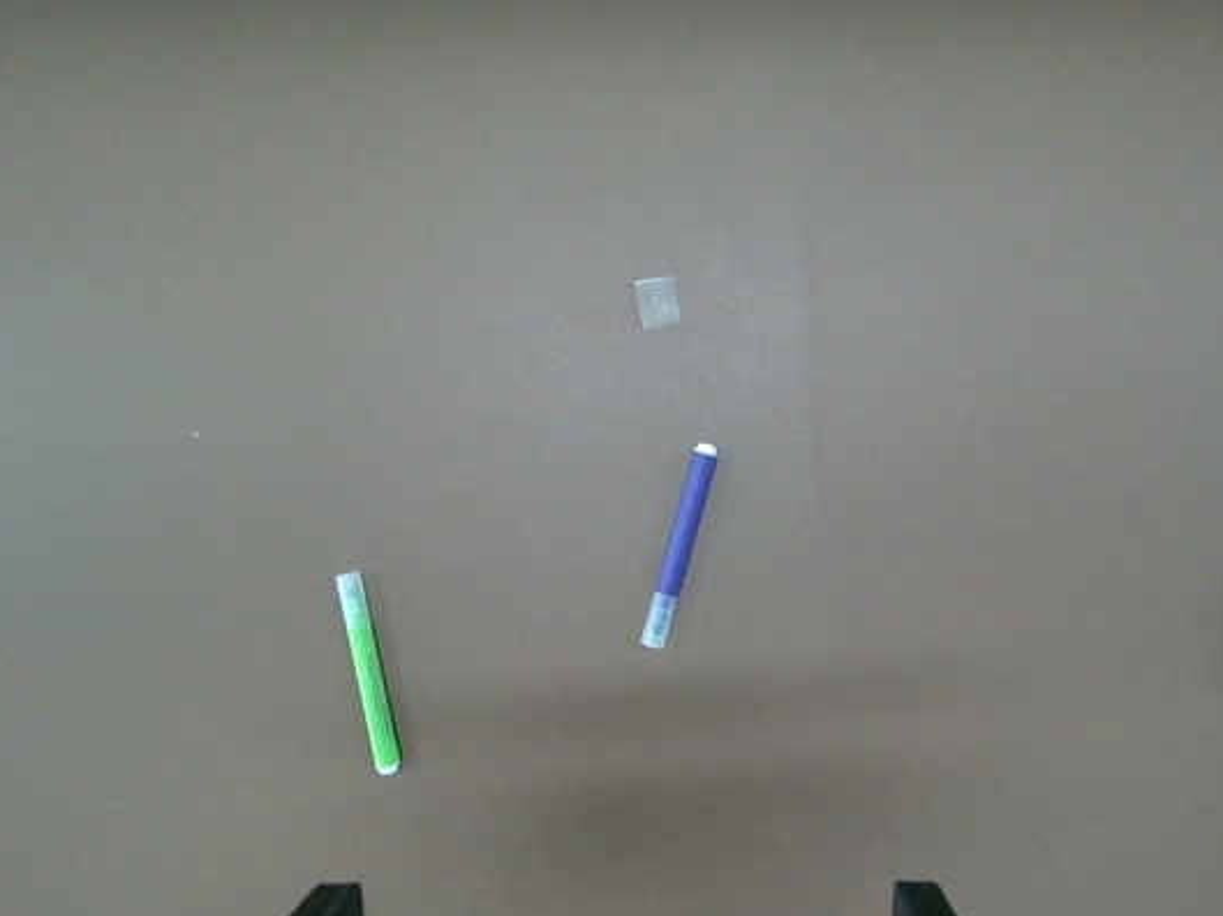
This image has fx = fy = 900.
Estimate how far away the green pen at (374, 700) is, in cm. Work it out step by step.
Physical span ≈ 13.3 cm
Endpoints: (348, 571), (390, 773)
Apparent span = √((390 − 348)² + (773 − 571)²) = 206 px
Distance from the camera = focal length × physical span / apparent span = 900 × 13.3 / 206 = 58.1 cm
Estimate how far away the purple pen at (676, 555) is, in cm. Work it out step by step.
Physical span ≈ 13.3 cm
Endpoints: (651, 649), (707, 446)
Apparent span = √((707 − 651)² + (649 − 446)²) = 211 px
Distance from the camera = focal length × physical span / apparent span = 900 × 13.3 / 211 = 56.7 cm
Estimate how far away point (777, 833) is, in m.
0.584
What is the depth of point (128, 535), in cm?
57.1
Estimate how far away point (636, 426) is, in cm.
56.1
